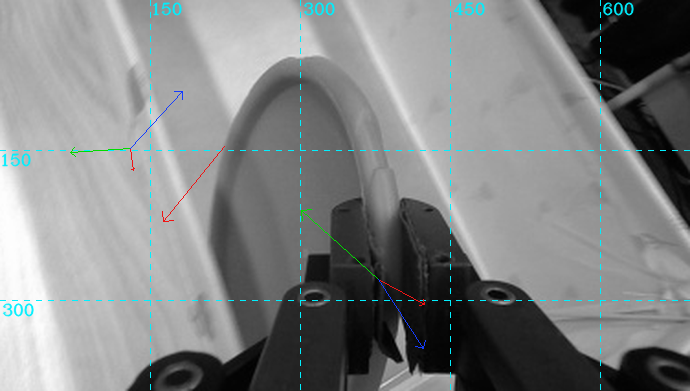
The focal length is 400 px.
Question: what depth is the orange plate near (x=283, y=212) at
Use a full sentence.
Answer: From the lens, the orange plate near (x=283, y=212) is about 20.9 cm away.

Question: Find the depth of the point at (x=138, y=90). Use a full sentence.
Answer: From the lens, the point at (x=138, y=90) is about 16.5 cm away.

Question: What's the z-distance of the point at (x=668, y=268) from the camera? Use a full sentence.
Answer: The point at (x=668, y=268) appears at a camera distance of 26.3 cm.

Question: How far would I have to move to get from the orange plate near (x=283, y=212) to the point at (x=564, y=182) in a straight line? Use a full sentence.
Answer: The real-world distance between the orange plate near (x=283, y=212) and the point at (x=564, y=182) is approximately 23.3 cm.

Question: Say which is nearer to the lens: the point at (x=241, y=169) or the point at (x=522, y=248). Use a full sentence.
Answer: Looking at the point at (x=241, y=169) and the point at (x=522, y=248), what sits nearer the lens is the point at (x=241, y=169).

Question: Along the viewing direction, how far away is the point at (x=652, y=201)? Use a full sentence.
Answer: The point at (x=652, y=201) sits 26.2 cm from the camera.

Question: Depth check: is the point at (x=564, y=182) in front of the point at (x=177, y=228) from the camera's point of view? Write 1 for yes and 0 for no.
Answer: 0

